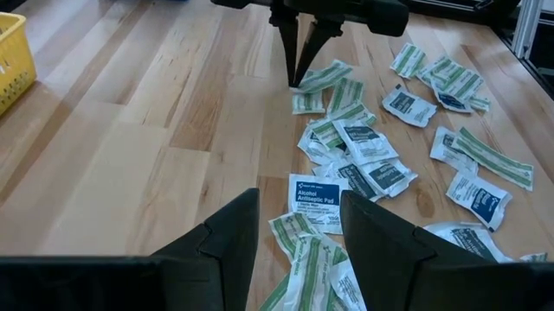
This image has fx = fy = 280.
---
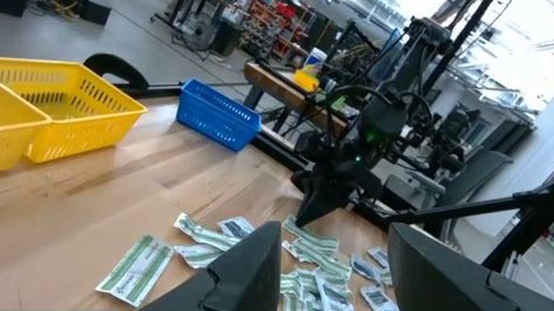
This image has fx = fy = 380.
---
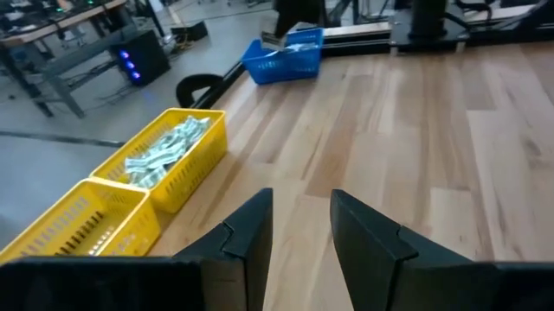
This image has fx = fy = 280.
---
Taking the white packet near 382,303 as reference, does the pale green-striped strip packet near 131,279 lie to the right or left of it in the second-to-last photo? left
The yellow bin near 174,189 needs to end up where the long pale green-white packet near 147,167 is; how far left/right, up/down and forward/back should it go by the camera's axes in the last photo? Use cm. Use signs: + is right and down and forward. [-3.7, -2.4, 1.3]
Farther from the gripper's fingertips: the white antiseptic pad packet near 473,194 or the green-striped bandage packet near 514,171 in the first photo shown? green-striped bandage packet
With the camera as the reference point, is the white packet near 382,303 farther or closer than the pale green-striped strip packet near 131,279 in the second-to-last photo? farther
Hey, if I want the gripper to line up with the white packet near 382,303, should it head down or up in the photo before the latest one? down
